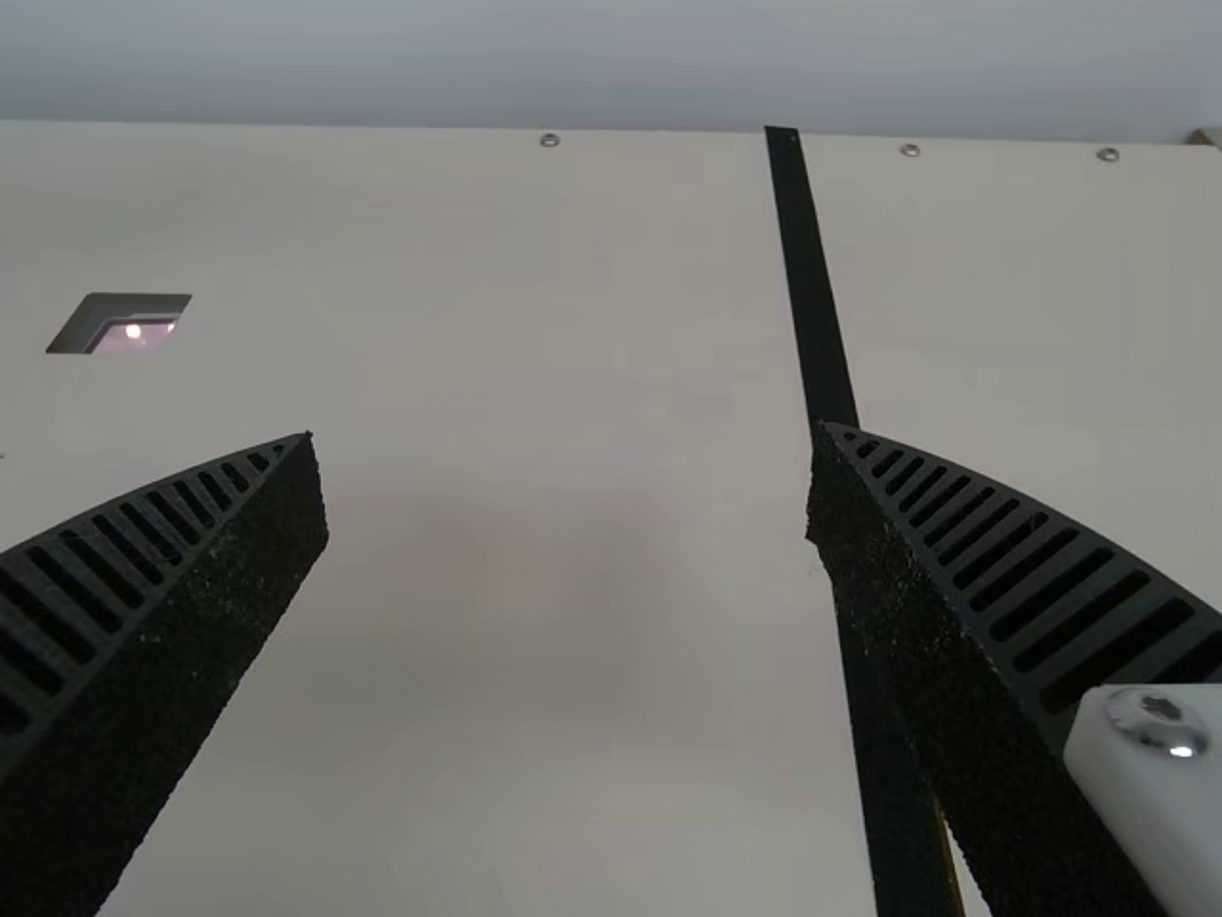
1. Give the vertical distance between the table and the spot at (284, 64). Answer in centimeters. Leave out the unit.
2.2
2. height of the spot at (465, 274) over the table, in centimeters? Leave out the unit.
0.0
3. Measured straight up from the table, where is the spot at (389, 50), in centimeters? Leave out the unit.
3.3
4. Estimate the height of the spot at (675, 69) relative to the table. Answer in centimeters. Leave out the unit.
2.2
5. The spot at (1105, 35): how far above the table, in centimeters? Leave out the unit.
5.2
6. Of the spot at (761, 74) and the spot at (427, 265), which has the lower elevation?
spot at (427, 265)
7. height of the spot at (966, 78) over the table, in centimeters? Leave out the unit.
2.1
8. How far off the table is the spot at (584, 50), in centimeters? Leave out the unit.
3.4
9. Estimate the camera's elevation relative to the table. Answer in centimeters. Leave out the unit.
27.8
